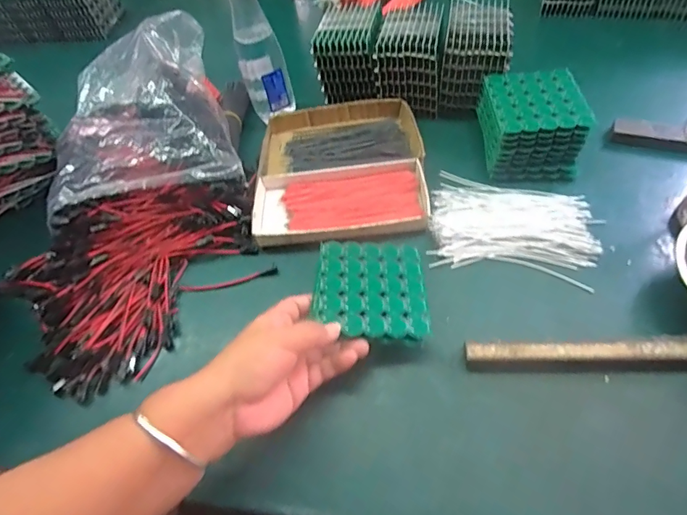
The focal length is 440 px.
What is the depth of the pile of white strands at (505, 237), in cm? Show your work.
Endpoints: (429, 221), (603, 249)
True span ≈ 18.1 cm
Apparent span = √((603 - 429)² + (249 - 221)²) = 176 px
Depth = focal length × true span / apparent span = 440 × 18.1 / 176 = 45.3 cm
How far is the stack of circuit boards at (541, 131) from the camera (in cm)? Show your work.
Endpoints: (477, 120), (593, 120)
True span ≈ 13.2 cm
Apparent span = 593 - 477 = 116 px
Depth = focal length × true span / apparent span = 440 × 13.2 / 116 = 50.1 cm
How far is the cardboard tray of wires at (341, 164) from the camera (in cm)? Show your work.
Endpoints: (255, 188), (428, 188)
True span ≈ 20.3 cm
Apparent span = 428 - 255 = 173 px
Depth = focal length × true span / apparent span = 440 × 20.3 / 173 = 51.6 cm
